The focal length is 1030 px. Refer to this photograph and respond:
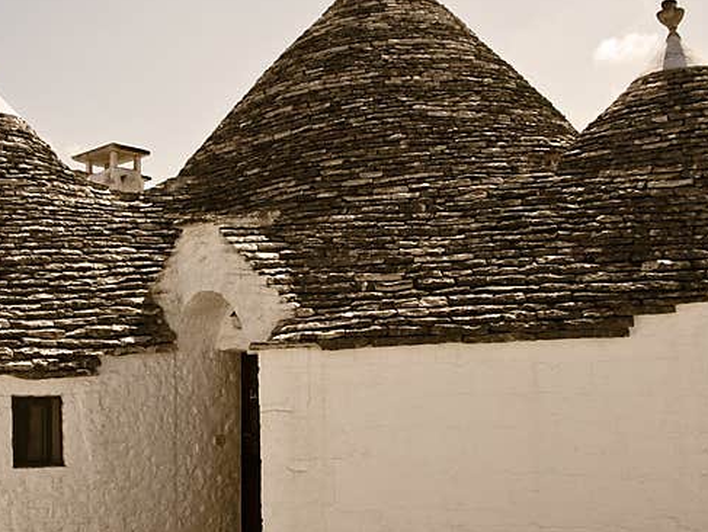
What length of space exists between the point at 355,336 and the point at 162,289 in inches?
106

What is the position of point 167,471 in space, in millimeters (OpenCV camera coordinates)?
(-1833, 2025, 9920)

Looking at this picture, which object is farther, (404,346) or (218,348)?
(218,348)

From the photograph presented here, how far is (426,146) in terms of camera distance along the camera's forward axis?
10999 mm

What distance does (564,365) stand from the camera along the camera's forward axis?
835cm

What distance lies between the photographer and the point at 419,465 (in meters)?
8.33

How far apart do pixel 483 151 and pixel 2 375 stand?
5.37 metres

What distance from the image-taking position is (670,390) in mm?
8300

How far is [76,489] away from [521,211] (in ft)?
15.9

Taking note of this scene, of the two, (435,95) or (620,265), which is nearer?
(620,265)

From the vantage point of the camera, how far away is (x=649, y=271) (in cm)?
864

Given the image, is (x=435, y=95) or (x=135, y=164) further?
(x=135, y=164)

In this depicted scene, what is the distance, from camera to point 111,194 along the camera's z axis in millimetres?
11739

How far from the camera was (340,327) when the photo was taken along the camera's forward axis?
857 cm

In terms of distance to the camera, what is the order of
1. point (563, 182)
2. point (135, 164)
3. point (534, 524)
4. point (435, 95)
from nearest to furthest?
point (534, 524), point (563, 182), point (435, 95), point (135, 164)

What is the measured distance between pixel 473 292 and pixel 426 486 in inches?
65.6

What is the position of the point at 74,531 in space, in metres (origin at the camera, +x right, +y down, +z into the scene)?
(-2.56, 2.43, 9.16)

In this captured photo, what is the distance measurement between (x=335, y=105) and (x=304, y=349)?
4.15m

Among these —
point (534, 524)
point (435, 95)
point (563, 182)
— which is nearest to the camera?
point (534, 524)

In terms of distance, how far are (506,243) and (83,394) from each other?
13.4ft

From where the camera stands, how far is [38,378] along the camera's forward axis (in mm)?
9056

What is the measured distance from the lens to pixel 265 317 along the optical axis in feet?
30.2

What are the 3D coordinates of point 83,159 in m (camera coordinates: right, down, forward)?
(-5.57, -2.20, 21.02)
